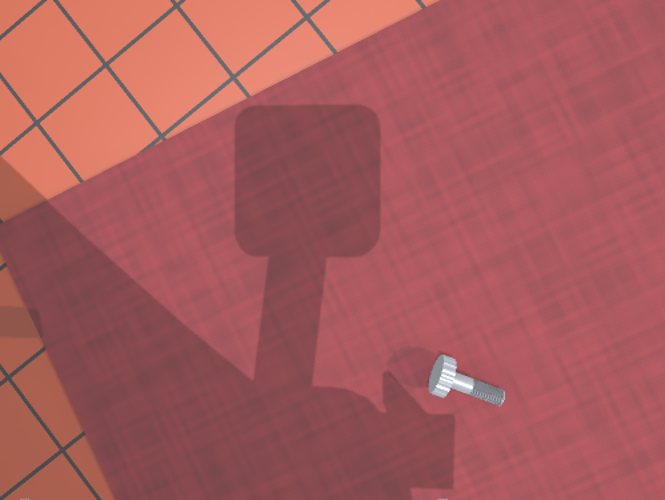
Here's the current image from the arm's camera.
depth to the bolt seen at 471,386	0.196 m.
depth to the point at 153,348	0.207 m.
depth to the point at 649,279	0.204 m.
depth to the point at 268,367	0.206 m.
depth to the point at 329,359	0.206 m.
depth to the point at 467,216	0.203 m.
